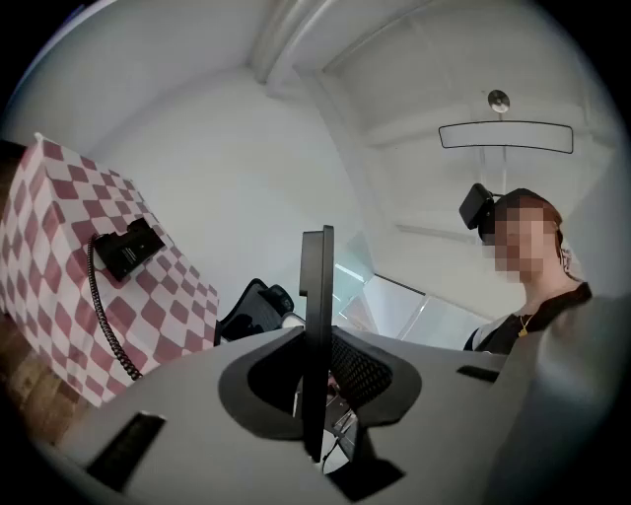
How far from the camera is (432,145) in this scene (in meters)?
1.392

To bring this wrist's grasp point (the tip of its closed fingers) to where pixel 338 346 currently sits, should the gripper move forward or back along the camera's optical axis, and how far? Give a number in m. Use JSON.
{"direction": "back", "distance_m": 0.021}

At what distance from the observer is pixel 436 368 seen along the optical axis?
0.143 ft

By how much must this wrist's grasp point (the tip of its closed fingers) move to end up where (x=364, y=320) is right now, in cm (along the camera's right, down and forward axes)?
(100.6, 136.6, 277.6)

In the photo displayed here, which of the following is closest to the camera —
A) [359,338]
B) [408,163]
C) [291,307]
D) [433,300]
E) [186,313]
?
[359,338]

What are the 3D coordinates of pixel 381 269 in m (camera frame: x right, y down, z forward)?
(1.045, 0.277, 2.268)

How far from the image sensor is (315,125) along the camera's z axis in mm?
1391

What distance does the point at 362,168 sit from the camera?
2.052m

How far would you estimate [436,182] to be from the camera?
166.5cm

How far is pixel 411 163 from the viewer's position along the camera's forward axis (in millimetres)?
1763

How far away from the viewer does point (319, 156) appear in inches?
59.06

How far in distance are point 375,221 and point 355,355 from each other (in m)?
2.577

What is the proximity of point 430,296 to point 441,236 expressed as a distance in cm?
114.4

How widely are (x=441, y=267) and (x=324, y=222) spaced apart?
1739 millimetres

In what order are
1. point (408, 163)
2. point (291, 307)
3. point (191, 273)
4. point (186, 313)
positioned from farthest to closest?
point (408, 163)
point (291, 307)
point (191, 273)
point (186, 313)

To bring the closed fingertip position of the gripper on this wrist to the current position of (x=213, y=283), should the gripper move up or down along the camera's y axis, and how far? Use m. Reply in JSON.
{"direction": "down", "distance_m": 0.241}

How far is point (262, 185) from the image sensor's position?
1287 millimetres

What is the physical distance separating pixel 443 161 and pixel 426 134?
0.412m

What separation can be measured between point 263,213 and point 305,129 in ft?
3.413

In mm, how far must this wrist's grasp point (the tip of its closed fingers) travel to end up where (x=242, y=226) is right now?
1385

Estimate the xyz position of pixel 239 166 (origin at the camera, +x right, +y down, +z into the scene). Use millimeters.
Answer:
(-689, -777, 1139)

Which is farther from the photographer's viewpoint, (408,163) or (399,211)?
(399,211)

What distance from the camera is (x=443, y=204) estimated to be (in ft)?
5.747

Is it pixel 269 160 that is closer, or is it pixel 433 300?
pixel 269 160

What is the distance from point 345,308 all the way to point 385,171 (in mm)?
2297

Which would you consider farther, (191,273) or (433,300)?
(433,300)

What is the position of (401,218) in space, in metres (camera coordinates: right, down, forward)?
(1.562, -0.623, 2.458)
